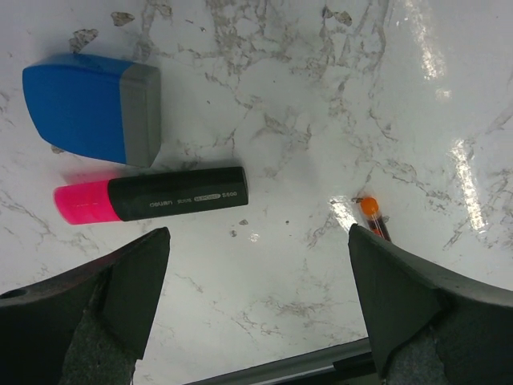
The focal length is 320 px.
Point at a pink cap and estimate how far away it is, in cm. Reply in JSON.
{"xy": [82, 204], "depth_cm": 17.0}
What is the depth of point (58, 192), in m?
0.171
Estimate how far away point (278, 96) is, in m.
0.147
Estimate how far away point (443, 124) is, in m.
0.155
